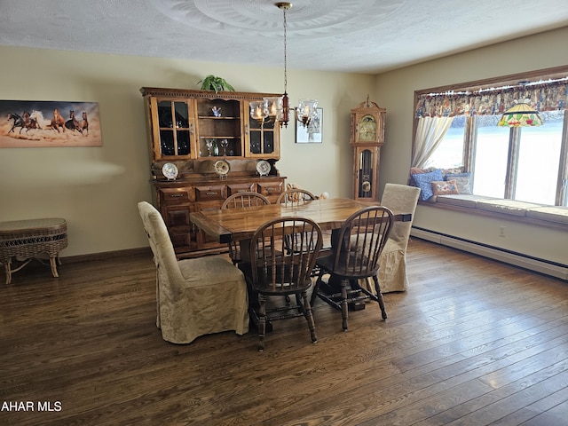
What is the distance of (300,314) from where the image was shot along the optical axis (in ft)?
8.84

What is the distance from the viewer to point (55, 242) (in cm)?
404

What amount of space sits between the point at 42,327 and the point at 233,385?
1750 mm

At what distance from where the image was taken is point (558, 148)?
4.24m

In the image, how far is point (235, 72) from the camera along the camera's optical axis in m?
5.07

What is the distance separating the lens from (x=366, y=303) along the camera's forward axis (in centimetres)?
328

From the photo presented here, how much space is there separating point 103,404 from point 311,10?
120 inches

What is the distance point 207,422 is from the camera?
74.7 inches

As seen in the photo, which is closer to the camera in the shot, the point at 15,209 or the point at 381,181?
the point at 15,209

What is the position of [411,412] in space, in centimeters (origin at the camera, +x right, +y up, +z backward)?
(66, -104, -195)

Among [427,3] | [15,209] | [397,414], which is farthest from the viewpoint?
[15,209]

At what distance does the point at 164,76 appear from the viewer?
4703 mm

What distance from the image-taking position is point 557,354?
246cm

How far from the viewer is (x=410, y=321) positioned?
292 centimetres

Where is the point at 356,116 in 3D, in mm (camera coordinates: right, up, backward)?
(1074, 1430, -5555)

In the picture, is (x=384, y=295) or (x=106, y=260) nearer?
(x=384, y=295)

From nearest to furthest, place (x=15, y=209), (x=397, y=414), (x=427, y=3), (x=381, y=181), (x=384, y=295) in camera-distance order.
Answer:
(x=397, y=414) → (x=427, y=3) → (x=384, y=295) → (x=15, y=209) → (x=381, y=181)

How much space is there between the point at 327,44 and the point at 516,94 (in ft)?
7.27

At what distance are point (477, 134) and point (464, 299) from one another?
279 centimetres

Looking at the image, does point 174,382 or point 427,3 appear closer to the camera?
point 174,382

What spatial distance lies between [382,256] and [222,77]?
10.7 ft

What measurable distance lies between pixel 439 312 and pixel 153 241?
2306 mm

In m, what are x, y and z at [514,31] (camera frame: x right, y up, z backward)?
(2.29, 1.80, -3.71)
